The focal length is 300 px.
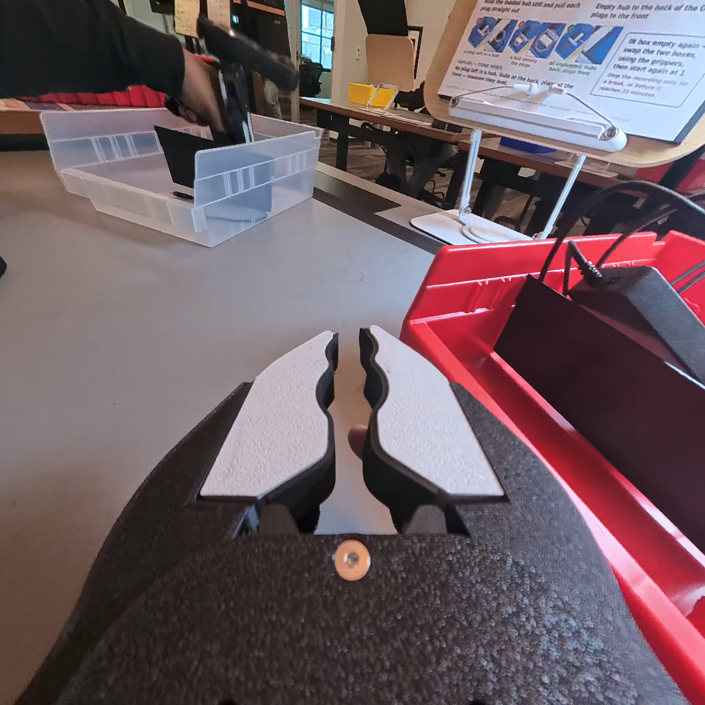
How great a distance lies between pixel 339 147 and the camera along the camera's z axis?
2.310m

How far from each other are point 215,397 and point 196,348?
5.6 centimetres

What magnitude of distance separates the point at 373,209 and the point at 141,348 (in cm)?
44.6

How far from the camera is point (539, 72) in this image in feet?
1.135

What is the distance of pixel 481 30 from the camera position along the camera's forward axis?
14.82 inches

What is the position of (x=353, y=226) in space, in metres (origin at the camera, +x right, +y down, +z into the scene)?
(0.001, -0.197, 0.464)

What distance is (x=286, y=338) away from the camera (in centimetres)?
26.1

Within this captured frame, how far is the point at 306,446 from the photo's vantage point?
0.242ft

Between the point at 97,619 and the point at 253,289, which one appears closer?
the point at 97,619

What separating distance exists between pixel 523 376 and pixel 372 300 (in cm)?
16.1

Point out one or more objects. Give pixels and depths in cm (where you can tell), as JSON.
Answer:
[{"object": "clear bin", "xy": [114, 183]}, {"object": "red bin", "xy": [458, 305], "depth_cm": 21.8}]

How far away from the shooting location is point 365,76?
443.8cm

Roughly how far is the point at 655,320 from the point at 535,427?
99 mm

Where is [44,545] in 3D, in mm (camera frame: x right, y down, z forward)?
(-143, 90, 137)

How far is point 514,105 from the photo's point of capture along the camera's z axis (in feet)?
1.192

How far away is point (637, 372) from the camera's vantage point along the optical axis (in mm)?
175

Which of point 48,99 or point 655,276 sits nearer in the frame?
point 655,276
